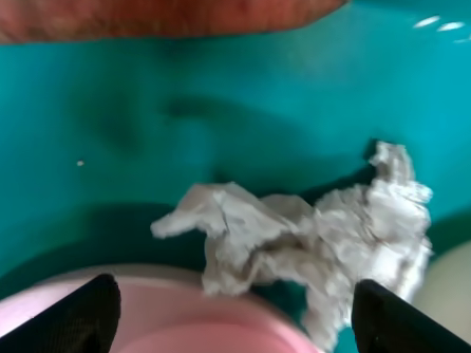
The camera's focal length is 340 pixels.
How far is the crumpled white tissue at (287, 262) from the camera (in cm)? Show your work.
Real span ≈ 7.8 cm
Edge pixels: (203, 282), (425, 231)
Span in the image = √((425 - 203)² + (282 - 231)²) = 228 px
Distance = focal length · real span / span in the image = 340 · 7.8 / 228 = 11.6 cm
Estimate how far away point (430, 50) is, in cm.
11.2
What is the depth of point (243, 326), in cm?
12.5
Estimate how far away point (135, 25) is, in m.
0.091
